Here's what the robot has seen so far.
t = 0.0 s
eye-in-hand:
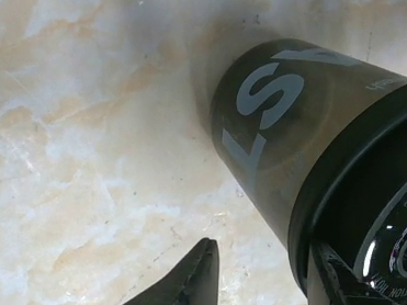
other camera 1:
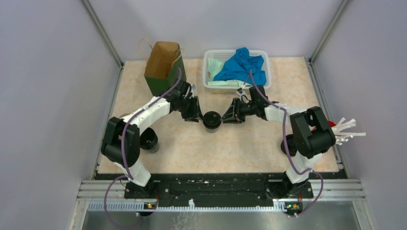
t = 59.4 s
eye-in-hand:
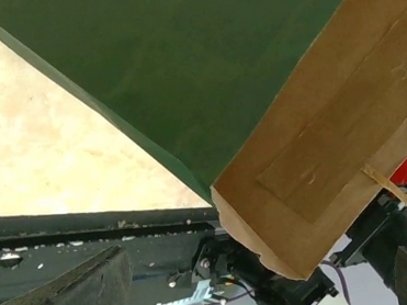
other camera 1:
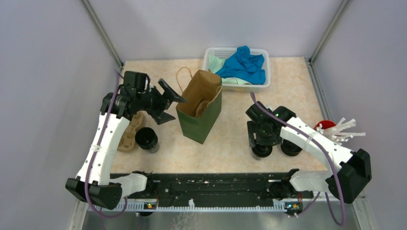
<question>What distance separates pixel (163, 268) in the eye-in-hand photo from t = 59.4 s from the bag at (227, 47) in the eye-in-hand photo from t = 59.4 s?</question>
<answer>It's about 0.486 metres.</answer>
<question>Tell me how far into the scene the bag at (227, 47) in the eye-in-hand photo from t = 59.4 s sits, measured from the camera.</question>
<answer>Roughly 0.153 metres from the viewpoint.</answer>
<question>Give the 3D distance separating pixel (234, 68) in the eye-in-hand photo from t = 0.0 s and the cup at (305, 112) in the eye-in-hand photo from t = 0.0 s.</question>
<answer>Close to 0.065 metres.</answer>
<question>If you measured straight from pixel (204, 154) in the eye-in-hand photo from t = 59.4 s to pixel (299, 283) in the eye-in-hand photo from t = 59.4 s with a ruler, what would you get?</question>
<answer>About 0.501 metres.</answer>
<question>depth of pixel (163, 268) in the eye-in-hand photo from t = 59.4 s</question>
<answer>Around 0.601 metres.</answer>
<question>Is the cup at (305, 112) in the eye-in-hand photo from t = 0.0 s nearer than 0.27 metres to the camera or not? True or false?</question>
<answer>True</answer>
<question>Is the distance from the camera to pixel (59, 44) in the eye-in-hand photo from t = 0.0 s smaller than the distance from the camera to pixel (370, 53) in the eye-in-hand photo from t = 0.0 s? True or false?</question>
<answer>True</answer>
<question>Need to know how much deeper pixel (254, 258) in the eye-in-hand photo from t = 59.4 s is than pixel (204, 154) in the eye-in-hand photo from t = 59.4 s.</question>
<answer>Depth difference is 0.519 metres.</answer>
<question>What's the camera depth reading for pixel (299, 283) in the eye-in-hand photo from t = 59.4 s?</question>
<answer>Around 0.602 metres.</answer>
